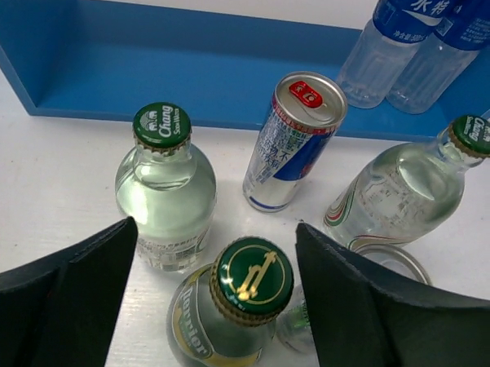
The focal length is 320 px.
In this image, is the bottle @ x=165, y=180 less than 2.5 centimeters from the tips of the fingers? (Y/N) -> N
